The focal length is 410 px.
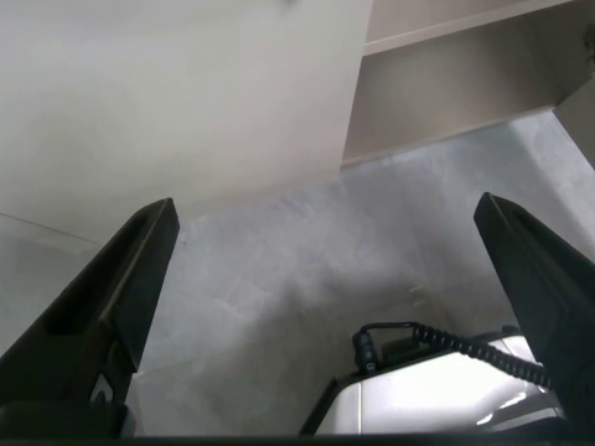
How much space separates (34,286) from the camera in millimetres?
507

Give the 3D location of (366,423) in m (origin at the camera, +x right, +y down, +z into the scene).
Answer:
(0.078, 0.227, 0.453)

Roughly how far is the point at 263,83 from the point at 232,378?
0.523m

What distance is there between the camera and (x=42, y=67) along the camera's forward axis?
10.39 inches

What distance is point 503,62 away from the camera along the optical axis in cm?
64.2

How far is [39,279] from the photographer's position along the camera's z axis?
1.698 feet

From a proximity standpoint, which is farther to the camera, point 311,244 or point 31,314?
point 311,244

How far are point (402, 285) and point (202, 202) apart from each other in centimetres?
37.6

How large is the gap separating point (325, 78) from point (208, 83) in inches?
4.59

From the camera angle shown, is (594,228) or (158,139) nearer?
(158,139)

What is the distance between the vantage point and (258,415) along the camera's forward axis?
2.244 ft

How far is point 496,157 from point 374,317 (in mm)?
372

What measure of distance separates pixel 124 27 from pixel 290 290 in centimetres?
53.3

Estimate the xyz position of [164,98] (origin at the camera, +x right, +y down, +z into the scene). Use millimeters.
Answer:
(-110, -103, 333)

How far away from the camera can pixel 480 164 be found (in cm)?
74.6

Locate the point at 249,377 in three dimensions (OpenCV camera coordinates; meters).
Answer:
(-0.083, 0.267, 0.695)

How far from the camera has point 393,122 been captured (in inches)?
24.87

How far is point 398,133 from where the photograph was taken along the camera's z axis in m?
0.629

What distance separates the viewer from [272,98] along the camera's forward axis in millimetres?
390

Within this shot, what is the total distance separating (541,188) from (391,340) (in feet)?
1.488

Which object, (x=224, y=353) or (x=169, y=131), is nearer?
(x=169, y=131)
